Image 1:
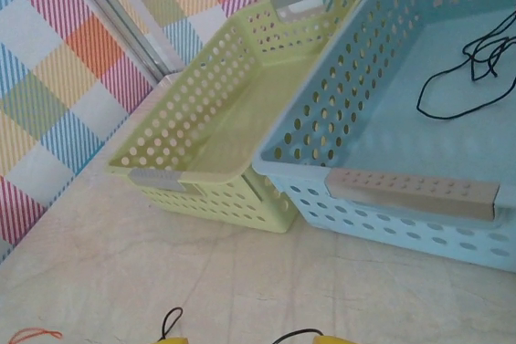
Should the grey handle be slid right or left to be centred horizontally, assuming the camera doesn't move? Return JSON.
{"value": "left"}
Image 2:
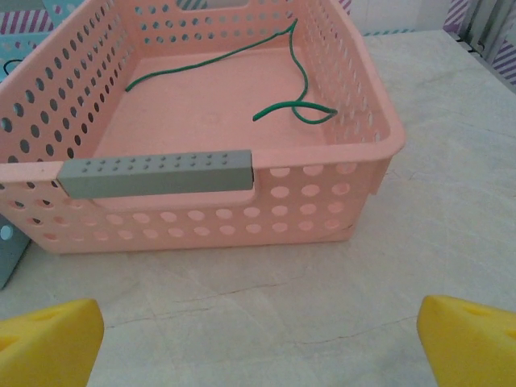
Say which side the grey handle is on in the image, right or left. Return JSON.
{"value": "left"}
